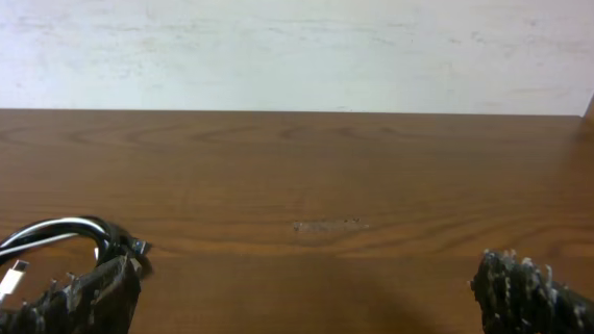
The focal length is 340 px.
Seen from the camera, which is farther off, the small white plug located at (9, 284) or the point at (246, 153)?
point at (246, 153)
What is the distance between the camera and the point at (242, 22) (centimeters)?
53.8
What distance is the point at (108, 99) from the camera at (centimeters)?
60.1
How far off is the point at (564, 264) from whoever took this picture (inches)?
12.6
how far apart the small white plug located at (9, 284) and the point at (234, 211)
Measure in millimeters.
196
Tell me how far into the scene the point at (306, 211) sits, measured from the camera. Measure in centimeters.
38.0
